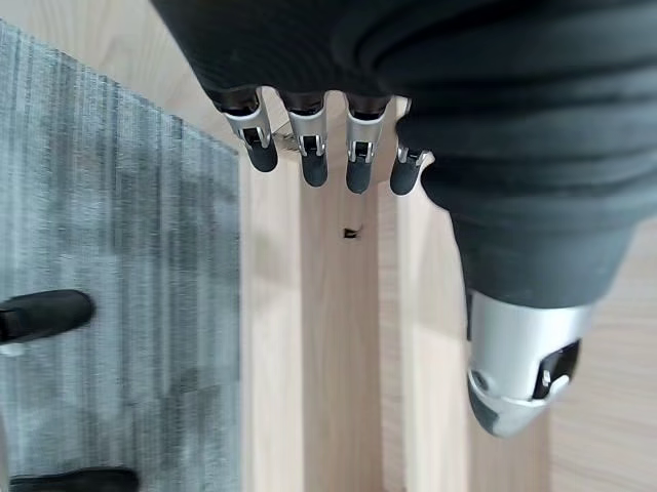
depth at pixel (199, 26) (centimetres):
6.4
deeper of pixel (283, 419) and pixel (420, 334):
pixel (283, 419)
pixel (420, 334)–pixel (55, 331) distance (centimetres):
52.8
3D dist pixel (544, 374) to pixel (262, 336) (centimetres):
60.8
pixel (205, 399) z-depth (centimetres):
62.8
